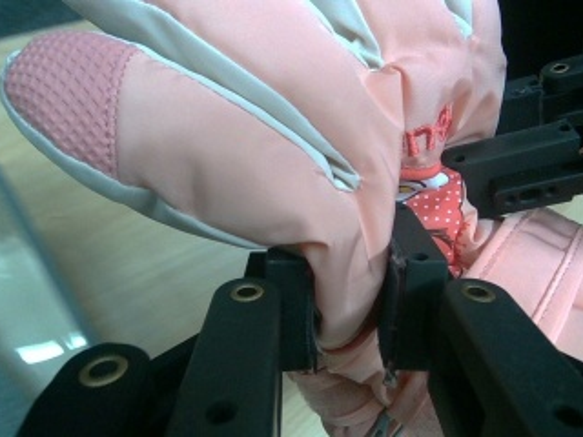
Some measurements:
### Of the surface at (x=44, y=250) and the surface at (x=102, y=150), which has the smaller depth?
The surface at (x=102, y=150)

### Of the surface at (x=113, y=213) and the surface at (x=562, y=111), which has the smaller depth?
The surface at (x=562, y=111)

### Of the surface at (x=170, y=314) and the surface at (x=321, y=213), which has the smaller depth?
The surface at (x=321, y=213)

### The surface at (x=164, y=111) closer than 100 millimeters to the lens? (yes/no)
Yes

